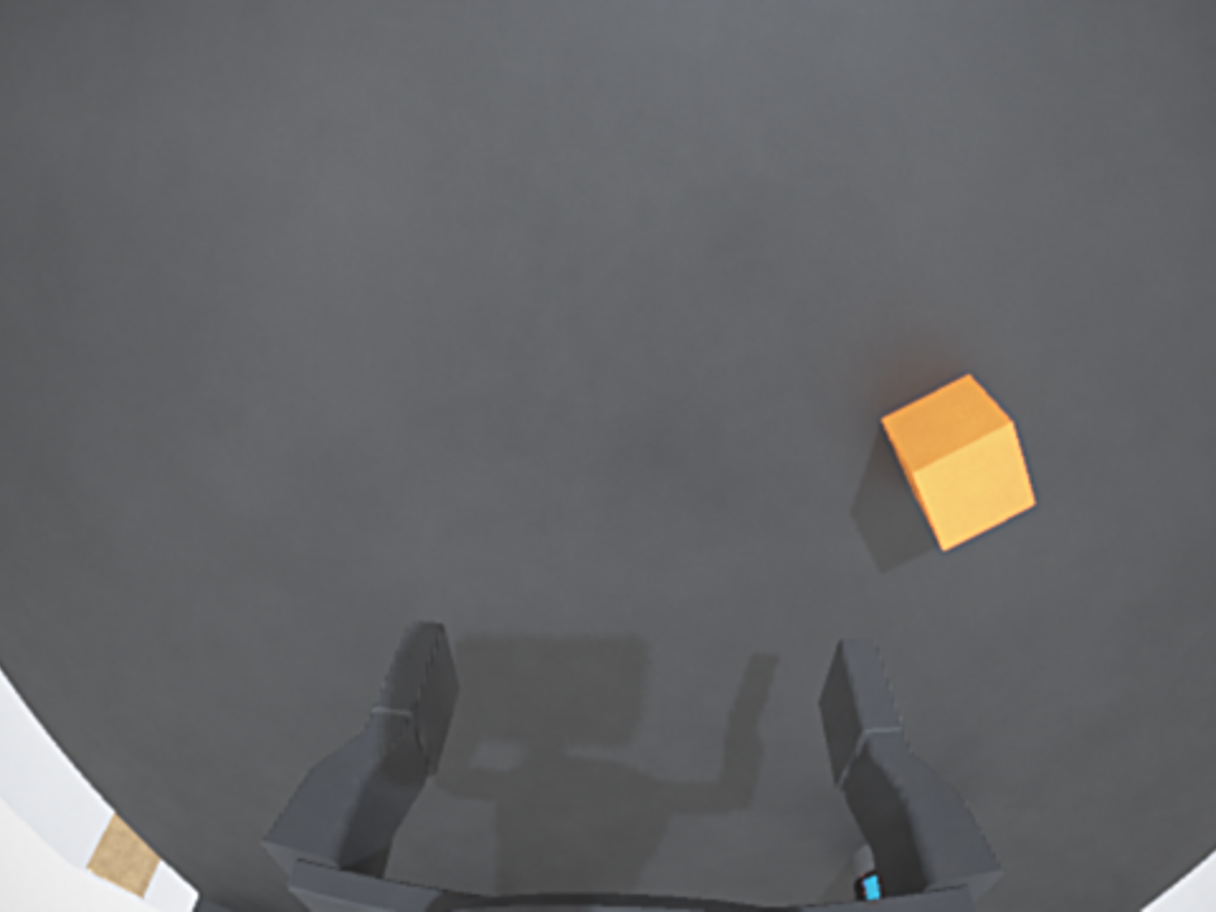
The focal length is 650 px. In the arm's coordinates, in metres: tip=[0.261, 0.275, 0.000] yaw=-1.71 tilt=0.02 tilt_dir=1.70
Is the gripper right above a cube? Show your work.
Cube: pixel (961, 459)
Spot straight below the gripper: (648, 533)
Offset right in the picture ~ 0.069 m
Offset up in the picture ~ 0.043 m
Picture right, in the arm's axes = (cos(yaw), sin(yaw)) = (cos(-1.71), sin(-1.71)) = (-0.139, -0.990)
Picture up, in the arm's axes = (-sin(yaw), cos(yaw)) = (0.990, -0.139)
Move = offset right * picture right + offset up * picture up = 0.069 * (-0.139, -0.990) + 0.043 * (0.990, -0.139) = (0.033, -0.074) m
New position = tip + move = (0.261, 0.275) + (0.033, -0.074) = (0.294, 0.201) m
Distance to move = sqrt(0.033**2 + (-0.074)**2) = 0.081 m
Lined up (within 0.02 m)? 0.081 >= 0.02, so no
